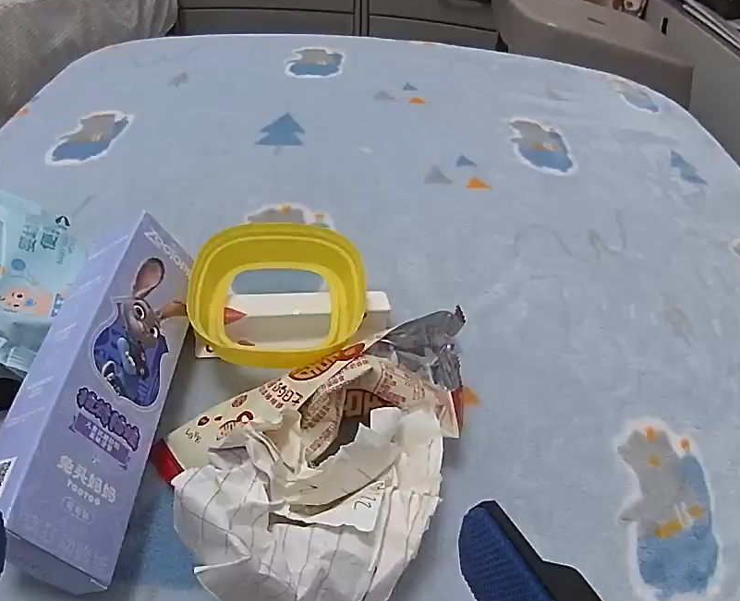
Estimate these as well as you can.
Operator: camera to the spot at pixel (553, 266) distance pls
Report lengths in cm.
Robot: 31.2
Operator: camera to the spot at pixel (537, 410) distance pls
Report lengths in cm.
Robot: 23.7
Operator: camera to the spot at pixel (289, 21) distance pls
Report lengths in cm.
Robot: 125.8
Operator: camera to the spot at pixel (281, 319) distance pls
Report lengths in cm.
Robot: 24.3
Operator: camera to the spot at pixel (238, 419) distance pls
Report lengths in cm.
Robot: 19.6
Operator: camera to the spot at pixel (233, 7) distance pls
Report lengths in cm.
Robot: 123.2
